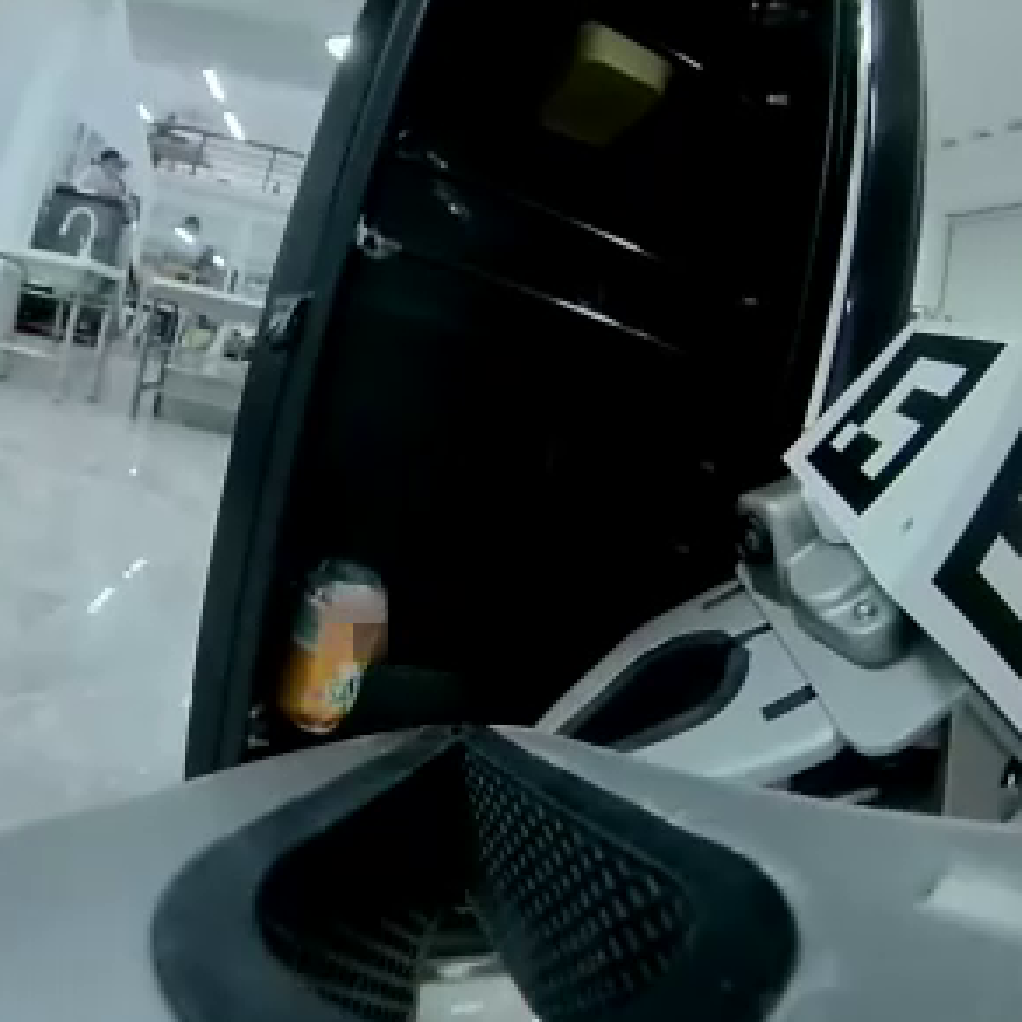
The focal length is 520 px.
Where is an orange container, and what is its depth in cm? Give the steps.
Pixel: (337, 652)
Endpoints: (293, 636), (377, 661)
Span in pixels = √((377 - 293)² + (661 - 636)²) = 88 px
Actual span ≈ 6.0 cm
Depth = focal length · actual span / span in pixels = 520 · 6.0 / 88 = 35.5 cm
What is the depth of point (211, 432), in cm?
292.7
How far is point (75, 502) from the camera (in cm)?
129.4
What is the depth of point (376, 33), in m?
0.251
